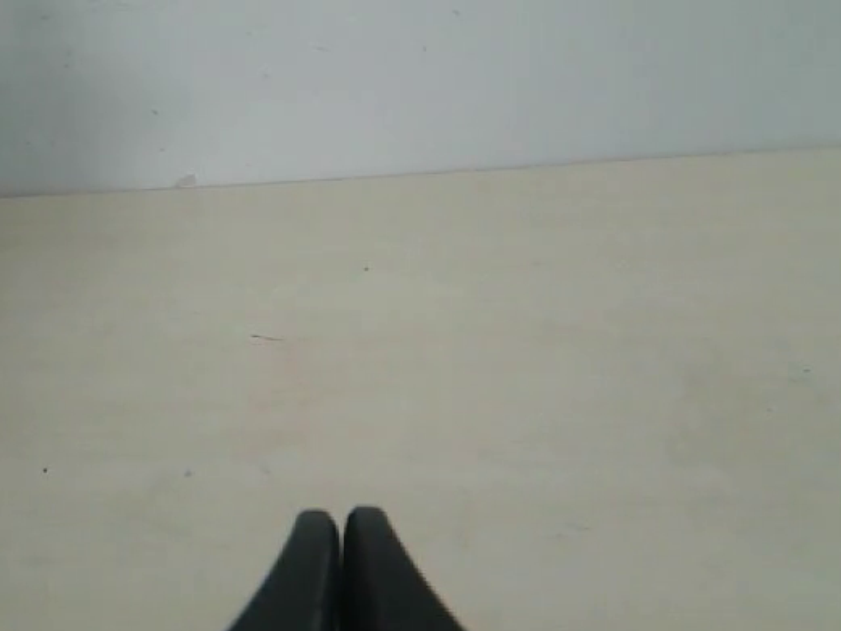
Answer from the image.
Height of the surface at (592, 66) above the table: 78 mm
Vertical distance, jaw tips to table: 172 mm
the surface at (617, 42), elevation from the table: 94 mm
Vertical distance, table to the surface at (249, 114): 60 mm
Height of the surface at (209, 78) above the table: 92 mm
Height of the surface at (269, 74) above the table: 91 mm
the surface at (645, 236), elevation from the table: 0 mm
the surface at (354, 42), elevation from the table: 110 mm
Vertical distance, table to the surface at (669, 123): 29 mm
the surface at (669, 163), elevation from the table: 0 mm
